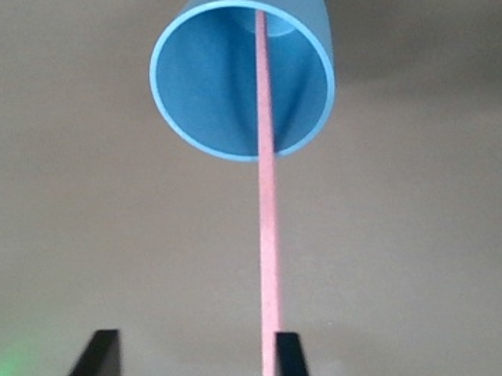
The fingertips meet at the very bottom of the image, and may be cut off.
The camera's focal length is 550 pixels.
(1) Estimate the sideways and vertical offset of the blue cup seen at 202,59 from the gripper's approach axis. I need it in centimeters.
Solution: It's 0.5 cm left and 9.9 cm up in the gripper's frame.
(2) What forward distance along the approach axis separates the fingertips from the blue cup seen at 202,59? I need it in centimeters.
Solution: Around 12.7 cm forward.
